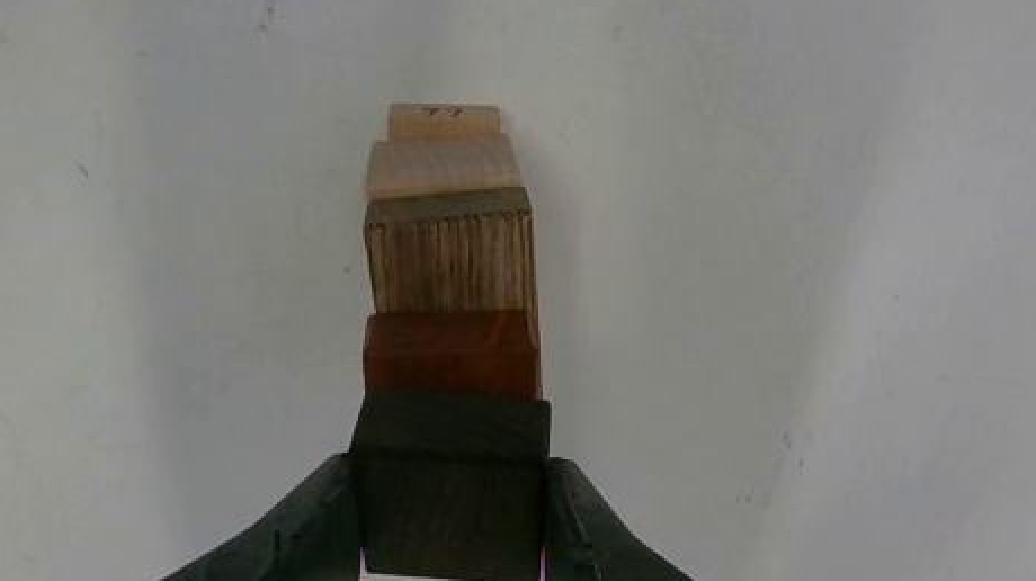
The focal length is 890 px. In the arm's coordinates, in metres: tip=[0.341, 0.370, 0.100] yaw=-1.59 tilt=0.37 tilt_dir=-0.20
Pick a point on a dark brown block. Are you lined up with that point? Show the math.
Dark brown block: pixel (449, 467)
Where the gripper would land: (452, 472)
Gap right in the picture ≈ -0.001 m
Gap up in the picture ≈ 0.009 m
Picture right, in the arm's axes = (cos(yaw), sin(yaw)) = (cos(-1.59), sin(-1.59)) = (-0.019, -1.000)
Picture up, in the arm's axes = (-sin(yaw), cos(yaw)) = (1.000, -0.019)
Move = gap right · picture right + gap up · picture up = -0.001 · (-0.019, -1.000) + 0.009 · (1.000, -0.019) = (0.009, 0.001) m
New position = tip + move = (0.341, 0.370) + (0.009, 0.001) = (0.350, 0.371) m
Length of the move = √(0.009² + 0.001²) = 0.009 m
Lined up (within 0.02 m)? 0.009 < 0.02, so yes
